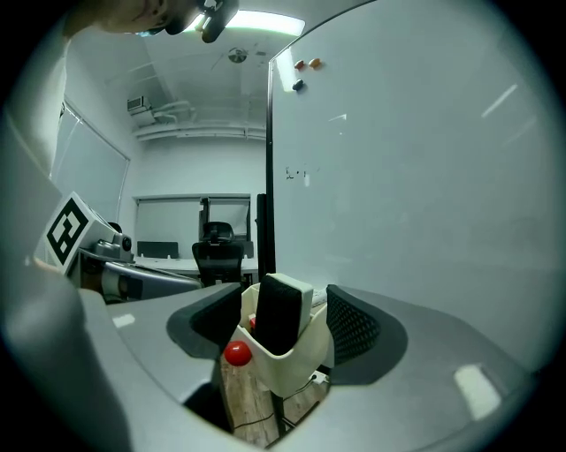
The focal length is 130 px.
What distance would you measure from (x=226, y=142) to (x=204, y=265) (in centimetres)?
211.2

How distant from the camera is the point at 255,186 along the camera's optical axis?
223.1 cm

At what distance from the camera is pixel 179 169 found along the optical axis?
6.252 feet

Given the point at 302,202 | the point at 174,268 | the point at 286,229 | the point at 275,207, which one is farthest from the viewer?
the point at 174,268

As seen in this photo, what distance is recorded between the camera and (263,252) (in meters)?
0.26

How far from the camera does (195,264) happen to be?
147.7cm

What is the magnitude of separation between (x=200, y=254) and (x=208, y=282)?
1.052ft

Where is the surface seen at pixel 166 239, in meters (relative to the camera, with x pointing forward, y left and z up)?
(1.814, 1.936, -0.285)

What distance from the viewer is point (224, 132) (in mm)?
1916

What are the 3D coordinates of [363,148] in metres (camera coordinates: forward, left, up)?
(0.139, -0.102, 0.093)

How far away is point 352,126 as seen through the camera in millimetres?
148

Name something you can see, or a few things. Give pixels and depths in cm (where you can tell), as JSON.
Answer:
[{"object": "white box", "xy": [299, 369]}, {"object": "black-and-white eraser", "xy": [281, 313], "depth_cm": 10.7}]

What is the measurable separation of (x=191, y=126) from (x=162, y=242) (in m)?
1.97

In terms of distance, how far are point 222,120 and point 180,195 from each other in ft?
4.77

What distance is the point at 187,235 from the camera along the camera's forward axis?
193.4 centimetres

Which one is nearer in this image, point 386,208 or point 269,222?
point 386,208

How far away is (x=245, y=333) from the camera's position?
11.9 centimetres

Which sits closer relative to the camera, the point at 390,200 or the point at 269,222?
the point at 390,200
